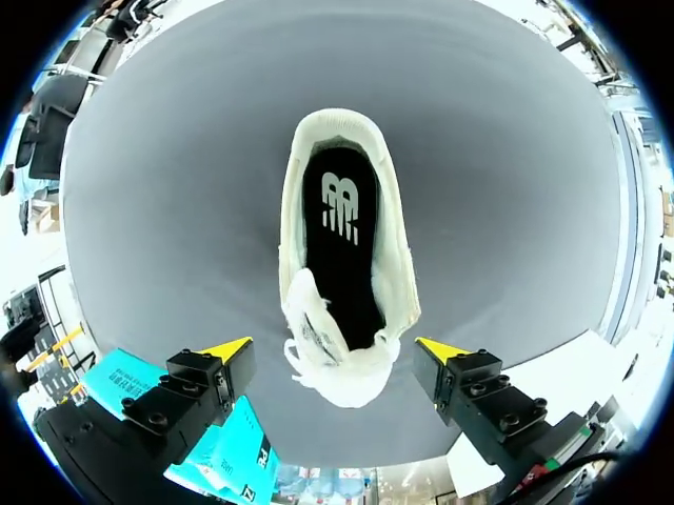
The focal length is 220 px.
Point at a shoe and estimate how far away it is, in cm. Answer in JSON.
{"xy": [350, 300], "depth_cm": 19.8}
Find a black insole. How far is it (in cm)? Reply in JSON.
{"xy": [340, 186], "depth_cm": 17.3}
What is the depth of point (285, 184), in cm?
13.3
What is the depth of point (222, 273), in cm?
23.6
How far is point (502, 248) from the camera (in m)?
0.213
